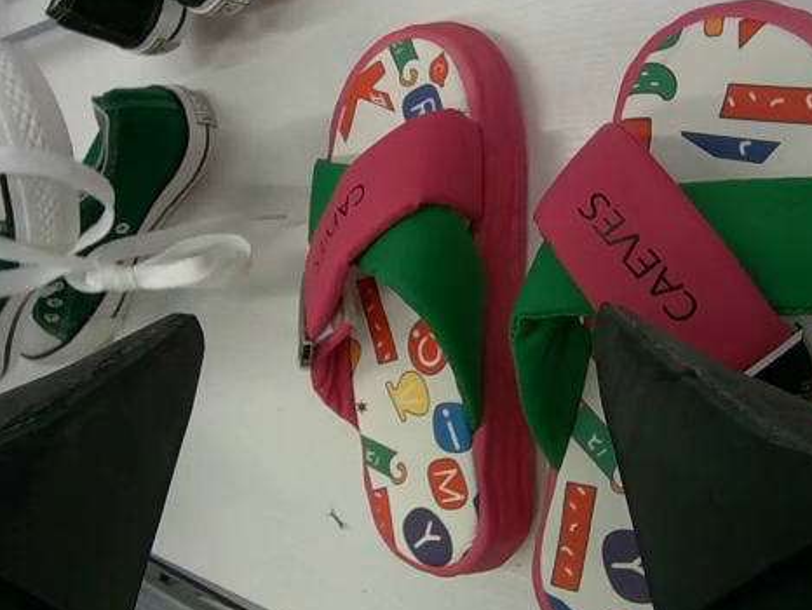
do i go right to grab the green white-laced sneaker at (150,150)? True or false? false
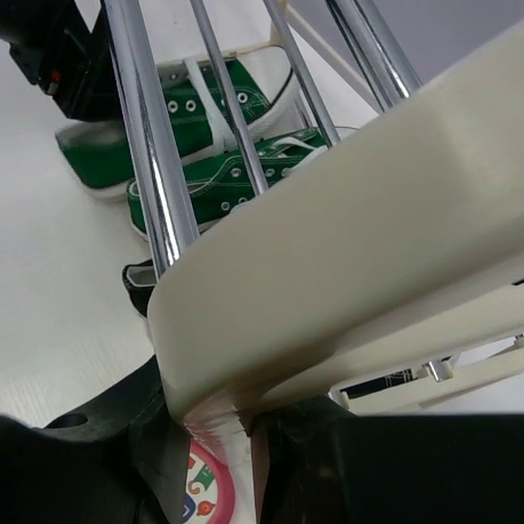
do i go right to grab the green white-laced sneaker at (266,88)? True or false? true
